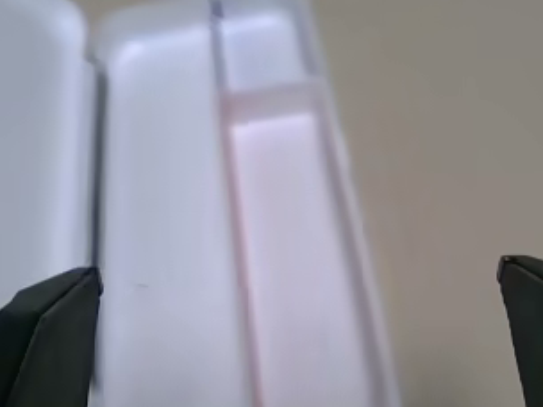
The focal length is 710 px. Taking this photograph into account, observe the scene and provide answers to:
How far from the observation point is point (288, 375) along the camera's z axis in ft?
0.627

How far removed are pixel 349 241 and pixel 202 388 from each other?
63mm

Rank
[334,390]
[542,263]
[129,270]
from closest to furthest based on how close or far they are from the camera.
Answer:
1. [542,263]
2. [334,390]
3. [129,270]

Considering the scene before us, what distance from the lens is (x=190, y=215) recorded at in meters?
0.231

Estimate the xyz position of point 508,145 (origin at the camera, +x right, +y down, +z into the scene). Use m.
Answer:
(0.077, -0.018, 0.232)

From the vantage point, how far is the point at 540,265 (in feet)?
0.372

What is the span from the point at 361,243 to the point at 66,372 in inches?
4.94

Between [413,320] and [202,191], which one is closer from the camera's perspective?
[413,320]

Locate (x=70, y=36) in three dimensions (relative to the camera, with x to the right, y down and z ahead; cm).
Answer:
(-8.0, -6.6, 28.5)

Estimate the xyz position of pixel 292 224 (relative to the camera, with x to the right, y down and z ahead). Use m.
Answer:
(0.007, 0.007, 0.223)

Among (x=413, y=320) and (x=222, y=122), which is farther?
(x=222, y=122)

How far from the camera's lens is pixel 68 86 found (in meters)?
0.269

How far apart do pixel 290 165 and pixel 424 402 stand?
9.3 cm

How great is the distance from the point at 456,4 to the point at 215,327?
0.165 metres

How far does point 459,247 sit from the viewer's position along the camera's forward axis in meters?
0.210

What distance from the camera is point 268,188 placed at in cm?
23.4

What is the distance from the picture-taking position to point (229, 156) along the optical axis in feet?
0.806

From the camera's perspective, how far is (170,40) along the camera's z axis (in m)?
0.284

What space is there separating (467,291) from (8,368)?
0.145 m

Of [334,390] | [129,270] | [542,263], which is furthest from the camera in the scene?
[129,270]

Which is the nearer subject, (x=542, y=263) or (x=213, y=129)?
(x=542, y=263)

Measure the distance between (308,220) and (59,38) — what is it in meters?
0.132

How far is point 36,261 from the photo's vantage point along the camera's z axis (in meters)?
0.215
